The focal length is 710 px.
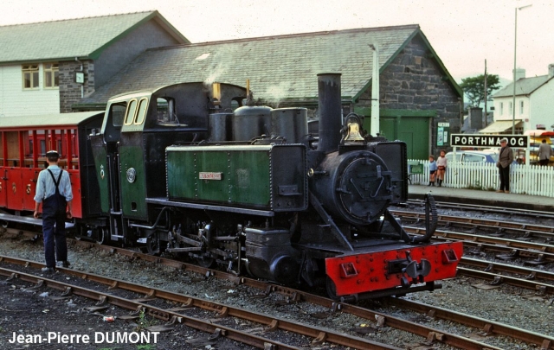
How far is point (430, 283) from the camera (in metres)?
8.38

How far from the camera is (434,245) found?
8.20 meters

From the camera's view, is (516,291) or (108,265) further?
(108,265)

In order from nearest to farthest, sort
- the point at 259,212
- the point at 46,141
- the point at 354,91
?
the point at 259,212 → the point at 46,141 → the point at 354,91

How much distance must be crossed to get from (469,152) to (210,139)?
63.0ft

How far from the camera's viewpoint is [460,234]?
13070mm

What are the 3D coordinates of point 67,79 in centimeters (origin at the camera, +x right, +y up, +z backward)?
(-882, 400, -2992)

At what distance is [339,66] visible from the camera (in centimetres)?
2342

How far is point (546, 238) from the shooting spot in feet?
43.0

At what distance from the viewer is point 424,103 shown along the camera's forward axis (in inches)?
988

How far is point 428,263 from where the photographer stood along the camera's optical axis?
8.04 m

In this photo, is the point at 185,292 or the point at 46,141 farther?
the point at 46,141

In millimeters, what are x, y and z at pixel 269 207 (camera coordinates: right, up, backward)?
(-84, -375, -8125)

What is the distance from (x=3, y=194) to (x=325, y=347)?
33.2 ft

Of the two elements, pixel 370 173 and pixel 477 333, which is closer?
pixel 477 333

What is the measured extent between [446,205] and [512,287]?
9.36 meters

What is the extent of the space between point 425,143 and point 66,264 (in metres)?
17.1

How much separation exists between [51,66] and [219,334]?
85.2 ft

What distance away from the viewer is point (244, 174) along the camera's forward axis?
337 inches

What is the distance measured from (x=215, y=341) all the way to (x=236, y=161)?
2.53 meters

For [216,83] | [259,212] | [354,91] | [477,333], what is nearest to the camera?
[477,333]

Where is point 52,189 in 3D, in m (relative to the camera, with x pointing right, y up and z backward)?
(-3.24, -0.21, -10.26)

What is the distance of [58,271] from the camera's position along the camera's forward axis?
10492 millimetres
